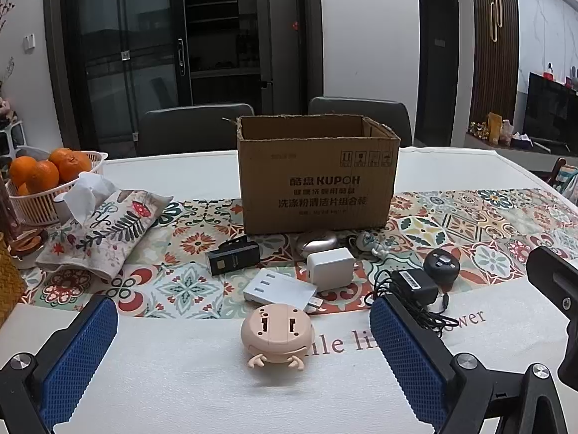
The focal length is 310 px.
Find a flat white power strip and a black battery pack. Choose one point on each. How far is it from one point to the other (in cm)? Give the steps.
Flat white power strip: pixel (280, 293), depth ~ 33.4 cm
Black battery pack: pixel (235, 260), depth ~ 39.4 cm
Gap across the image ~ 5.9 cm
Depth gap = 39.4 - 33.4 = 6.0 cm
Total distance = sqrt(gap across the image**2 + depth gap**2) = sqrt(5.9**2 + 6.0**2) = 8.4 cm
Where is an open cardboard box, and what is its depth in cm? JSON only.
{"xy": [317, 180], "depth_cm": 41.4}
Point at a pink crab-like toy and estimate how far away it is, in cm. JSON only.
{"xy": [277, 332], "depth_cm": 26.4}
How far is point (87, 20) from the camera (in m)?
1.387
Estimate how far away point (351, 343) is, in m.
0.282
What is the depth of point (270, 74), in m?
1.698
